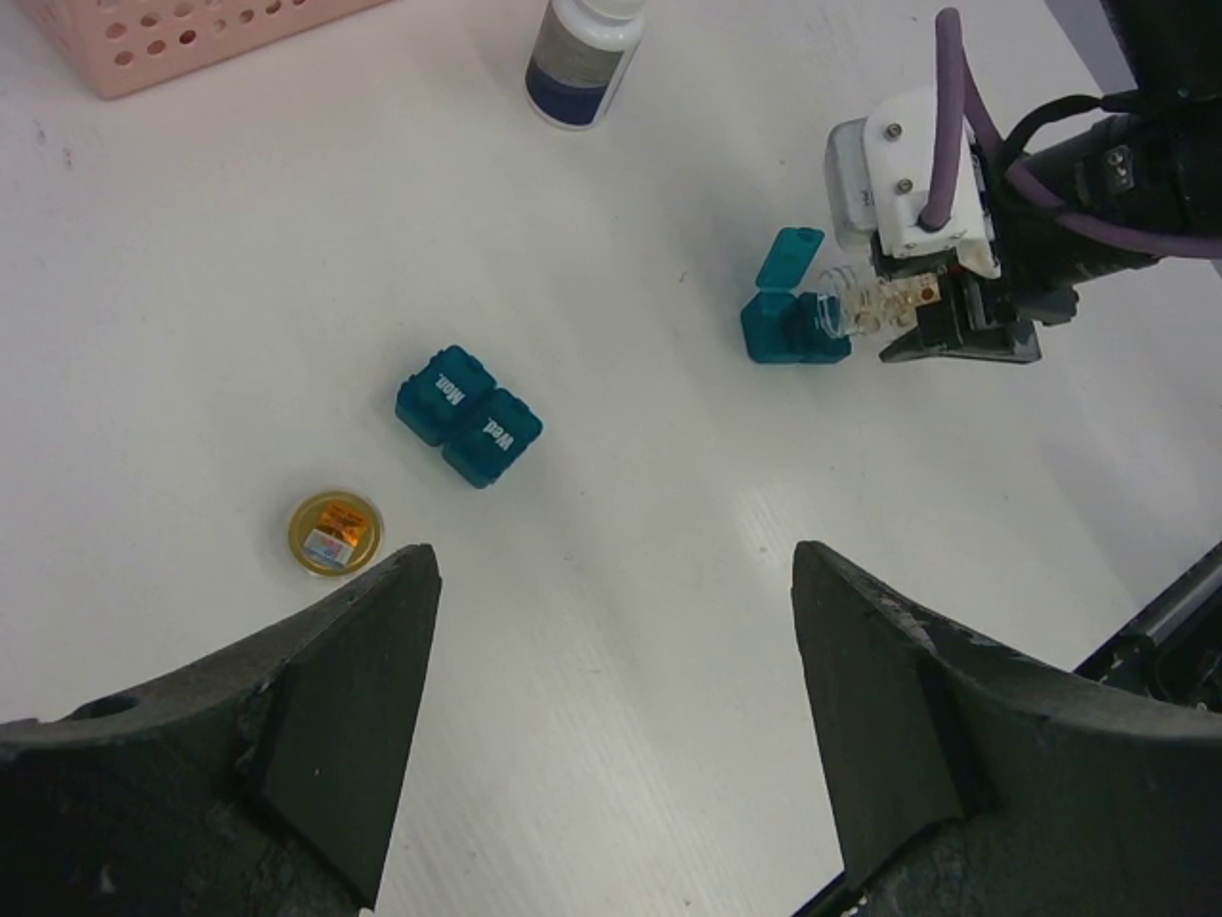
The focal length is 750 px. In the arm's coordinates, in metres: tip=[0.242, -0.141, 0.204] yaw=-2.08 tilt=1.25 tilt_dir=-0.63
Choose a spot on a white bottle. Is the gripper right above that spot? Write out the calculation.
White bottle: at (587, 42)
Where the gripper would land: (466, 650)
Offset right in the picture ≈ 0.032 m
Offset up in the picture ≈ 0.290 m
Picture right, in the arm's axes = (cos(yaw), sin(yaw)) = (cos(-2.08), sin(-2.08)) = (-0.487, -0.873)
Picture up, in the arm's axes = (-sin(yaw), cos(yaw)) = (0.873, -0.487)
Move = offset right · picture right + offset up · picture up = 0.032 · (-0.487, -0.873) + 0.290 · (0.873, -0.487) = (0.238, -0.169) m
Target = tip + move = (0.242, -0.141) + (0.238, -0.169) = (0.480, -0.310) m
Distance to move = √(0.238² + (-0.169)²) = 0.292 m
Lined up (within 0.02 m)? 0.292 ≥ 0.02, so no
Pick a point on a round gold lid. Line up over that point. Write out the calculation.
Round gold lid: at (337, 524)
Where the gripper would land: (466, 650)
Offset right in the picture ≈ -0.058 m
Offset up in the picture ≈ 0.047 m
Picture right, in the arm's axes = (cos(yaw), sin(yaw)) = (cos(-2.08), sin(-2.08)) = (-0.487, -0.873)
Picture up, in the arm's axes = (-sin(yaw), cos(yaw)) = (0.873, -0.487)
Move = offset right · picture right + offset up · picture up = -0.058 · (-0.487, -0.873) + 0.047 · (0.873, -0.487) = (0.069, 0.028) m
Target = tip + move = (0.242, -0.141) + (0.069, 0.028) = (0.311, -0.113) m
Distance to move = √(0.069² + 0.028²) = 0.074 m
Lined up before moving (within 0.02 m)? 0.074 ≥ 0.02, so no
